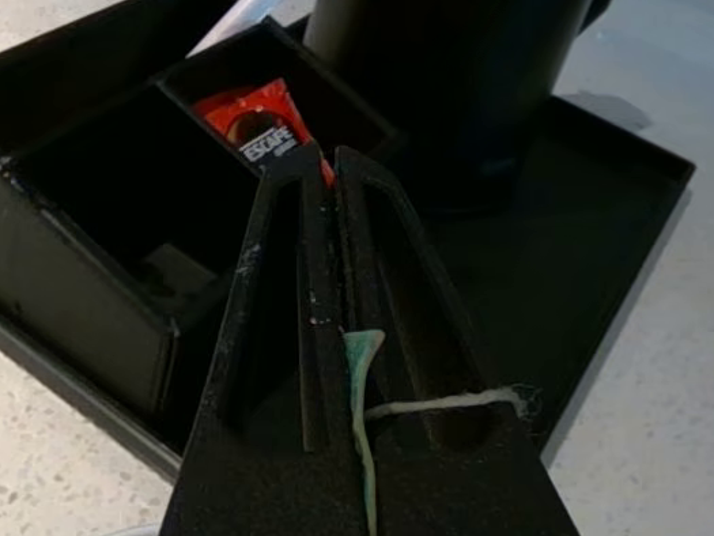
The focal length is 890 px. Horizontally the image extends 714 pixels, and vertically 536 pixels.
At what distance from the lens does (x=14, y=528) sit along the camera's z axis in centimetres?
28.3

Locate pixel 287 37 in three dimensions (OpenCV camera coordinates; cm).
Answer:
(-3.1, -10.3, 39.0)

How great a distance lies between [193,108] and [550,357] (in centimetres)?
19.0

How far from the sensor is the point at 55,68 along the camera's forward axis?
32.6cm

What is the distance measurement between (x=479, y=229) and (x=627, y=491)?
0.149 meters

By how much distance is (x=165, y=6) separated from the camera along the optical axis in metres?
0.372

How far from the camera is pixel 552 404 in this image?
383 mm

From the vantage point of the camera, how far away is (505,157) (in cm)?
45.1

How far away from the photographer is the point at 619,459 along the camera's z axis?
1.258 feet

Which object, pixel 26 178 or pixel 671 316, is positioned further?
pixel 671 316

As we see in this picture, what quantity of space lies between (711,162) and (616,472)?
0.907ft

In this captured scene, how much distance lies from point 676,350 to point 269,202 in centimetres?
36.8

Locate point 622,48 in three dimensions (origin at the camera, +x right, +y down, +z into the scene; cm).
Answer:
(19.5, -16.4, 67.4)

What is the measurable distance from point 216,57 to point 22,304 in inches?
5.22

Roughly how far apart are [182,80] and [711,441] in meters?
0.273

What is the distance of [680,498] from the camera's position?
37.7 centimetres

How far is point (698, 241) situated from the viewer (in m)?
0.512

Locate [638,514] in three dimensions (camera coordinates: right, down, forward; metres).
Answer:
(0.109, 0.096, 0.365)

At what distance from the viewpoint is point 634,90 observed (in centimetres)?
62.7
